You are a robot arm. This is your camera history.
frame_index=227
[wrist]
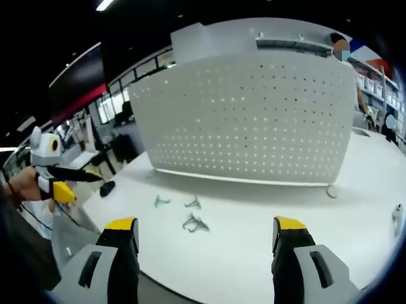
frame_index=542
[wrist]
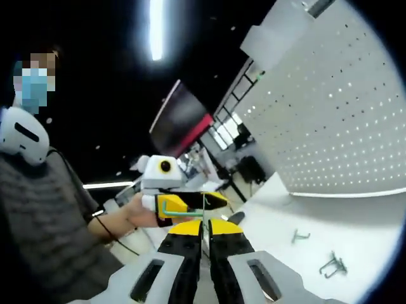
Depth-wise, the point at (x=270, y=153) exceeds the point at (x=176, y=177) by 5.9 inches.
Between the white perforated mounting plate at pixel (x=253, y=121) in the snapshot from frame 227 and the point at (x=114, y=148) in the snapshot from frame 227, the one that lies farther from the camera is the point at (x=114, y=148) in the snapshot from frame 227.
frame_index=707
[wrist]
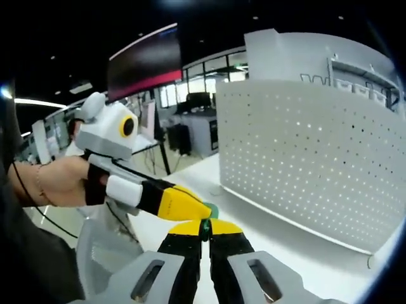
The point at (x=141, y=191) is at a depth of 4.0 inches.
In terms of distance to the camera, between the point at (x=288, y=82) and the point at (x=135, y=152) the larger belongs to the point at (x=135, y=152).
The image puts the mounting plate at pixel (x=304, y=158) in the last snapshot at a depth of 9.5 inches.
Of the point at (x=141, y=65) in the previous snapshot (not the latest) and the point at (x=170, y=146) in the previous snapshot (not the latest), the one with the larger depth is the point at (x=141, y=65) in the previous snapshot (not the latest).
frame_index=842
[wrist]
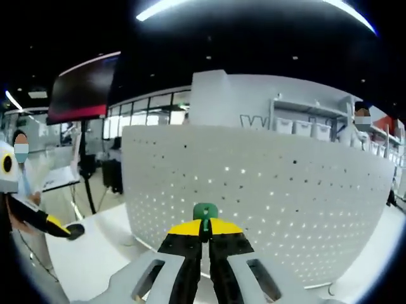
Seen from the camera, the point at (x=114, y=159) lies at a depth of 89.8 inches.
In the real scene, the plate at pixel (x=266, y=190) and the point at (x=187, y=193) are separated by 5.5 inches, point to point.
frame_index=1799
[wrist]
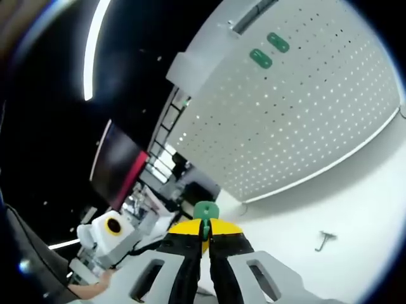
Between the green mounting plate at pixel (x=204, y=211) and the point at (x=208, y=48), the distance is 115.1 inches.
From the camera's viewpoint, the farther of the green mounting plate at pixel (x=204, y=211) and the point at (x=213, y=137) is the point at (x=213, y=137).
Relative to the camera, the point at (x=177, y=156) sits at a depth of 120.1 inches.
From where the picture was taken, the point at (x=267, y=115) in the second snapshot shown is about 12.5 inches away.
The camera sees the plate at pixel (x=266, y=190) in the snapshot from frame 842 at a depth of 7.3 inches.
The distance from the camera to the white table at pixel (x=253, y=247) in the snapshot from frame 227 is 8.9 inches.
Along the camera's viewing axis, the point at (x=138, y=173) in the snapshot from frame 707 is 5.4 inches out.
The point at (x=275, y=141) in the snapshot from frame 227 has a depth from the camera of 12.3 inches.
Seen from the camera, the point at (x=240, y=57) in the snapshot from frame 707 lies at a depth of 112.0 inches.
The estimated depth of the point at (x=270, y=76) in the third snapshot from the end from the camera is 79.1 inches.
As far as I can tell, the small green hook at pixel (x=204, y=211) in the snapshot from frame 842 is 4.8 inches from the camera.
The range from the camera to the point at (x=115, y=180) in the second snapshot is 182.3 inches.
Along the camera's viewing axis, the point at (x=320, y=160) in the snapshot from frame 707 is 8.3 inches out.
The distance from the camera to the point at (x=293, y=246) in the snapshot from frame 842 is 6.6 inches.
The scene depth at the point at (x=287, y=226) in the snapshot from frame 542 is 11.7 inches.
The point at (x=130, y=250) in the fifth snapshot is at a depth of 5.1 inches.
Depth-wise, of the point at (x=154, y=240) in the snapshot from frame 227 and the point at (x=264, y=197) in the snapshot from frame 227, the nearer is the point at (x=154, y=240) in the snapshot from frame 227.
